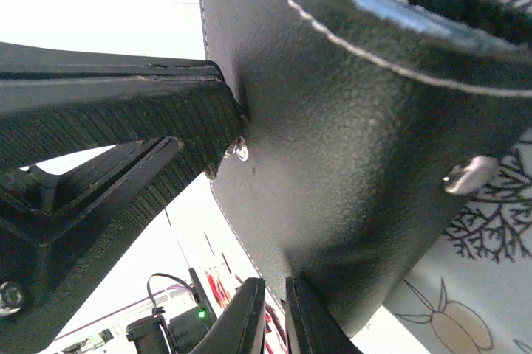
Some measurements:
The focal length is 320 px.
Up or down, going by the wrist camera, to point the end effector at the black cover at (384,92)?
up
Find the left/right offset of the black cover at (384,92) relative to the tips of the gripper. Answer in m.
right: 0.013 m
